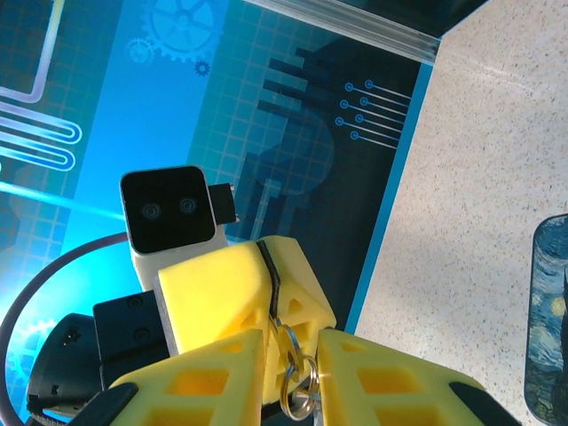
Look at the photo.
Operator: Order the spot at pixel (422, 67) and the spot at pixel (427, 223) by distance to the camera: which is closest?
Robot: the spot at pixel (427, 223)
Operator: What's the depth to the spot at pixel (49, 241)? No need to be exact.
Robot: roughly 26 inches
Operator: Less than 70 inches between the lens and the spot at pixel (321, 265)?
Robot: yes
